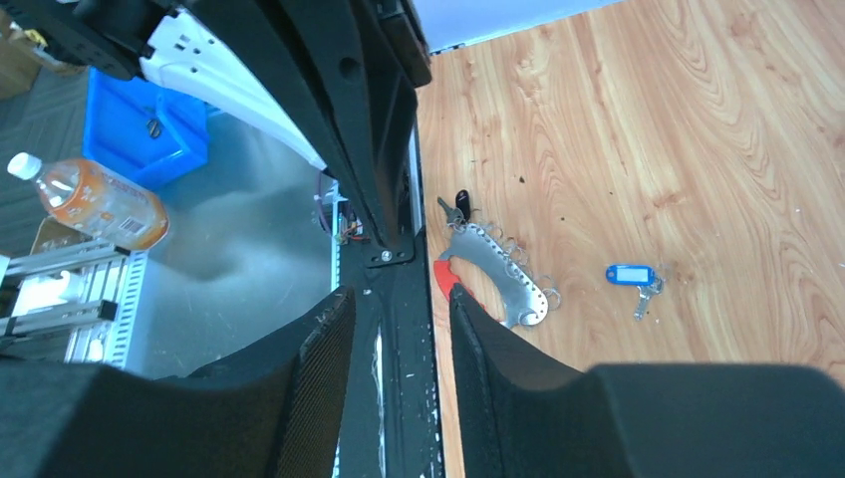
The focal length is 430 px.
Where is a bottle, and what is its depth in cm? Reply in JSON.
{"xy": [95, 201], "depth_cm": 58.5}
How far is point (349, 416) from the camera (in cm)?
49.0
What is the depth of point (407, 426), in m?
0.469
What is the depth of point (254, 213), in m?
0.657
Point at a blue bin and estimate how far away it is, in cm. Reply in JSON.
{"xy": [144, 138], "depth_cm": 78.6}
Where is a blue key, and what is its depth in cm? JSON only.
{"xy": [623, 274], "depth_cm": 46.0}
